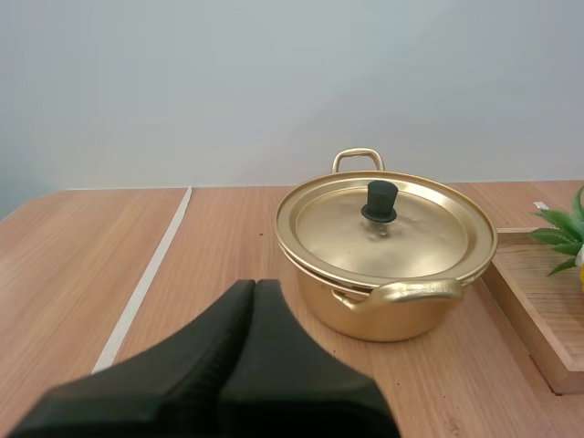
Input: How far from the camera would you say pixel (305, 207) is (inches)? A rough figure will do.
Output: 12 in
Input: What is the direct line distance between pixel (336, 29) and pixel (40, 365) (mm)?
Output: 421 mm
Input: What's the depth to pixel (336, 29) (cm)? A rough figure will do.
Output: 40 cm
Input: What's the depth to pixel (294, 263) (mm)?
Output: 253 mm
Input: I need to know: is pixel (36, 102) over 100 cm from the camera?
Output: no
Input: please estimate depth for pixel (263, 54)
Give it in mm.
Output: 411 mm
